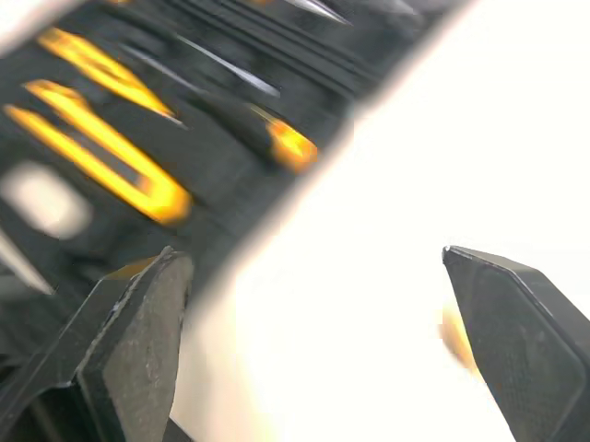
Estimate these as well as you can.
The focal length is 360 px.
> Camera-to-point at column 314, row 213 range? Tell me briefly.
Roughly 202 millimetres from the viewpoint.
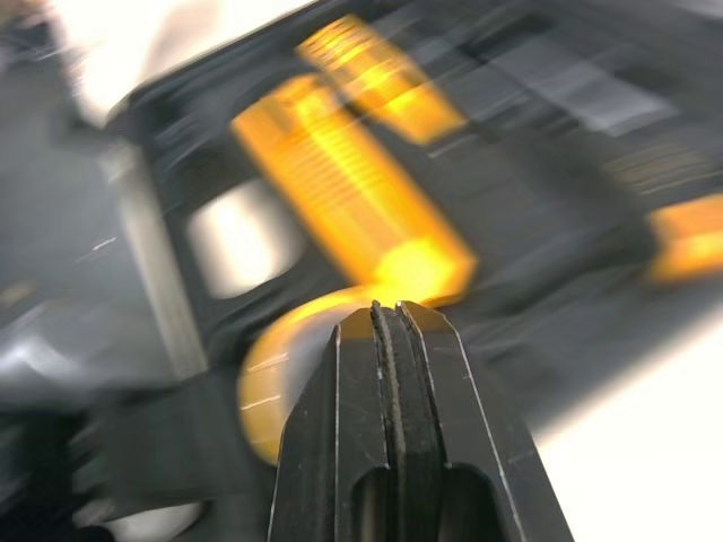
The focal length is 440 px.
> Camera-to-point at column 611, row 314 range? Tell me briefly.
Roughly 122 millimetres from the viewpoint.
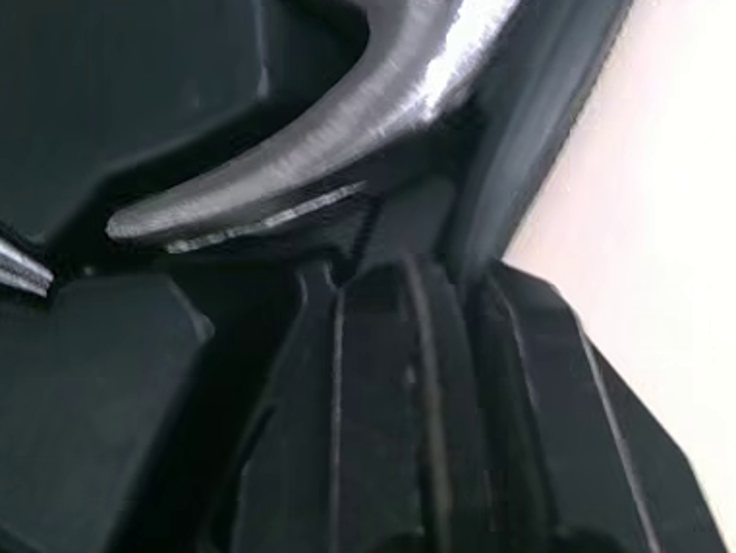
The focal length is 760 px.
> Camera-to-point at column 350, row 414 range? Tell me briefly.
Roughly 63 millimetres from the viewpoint.
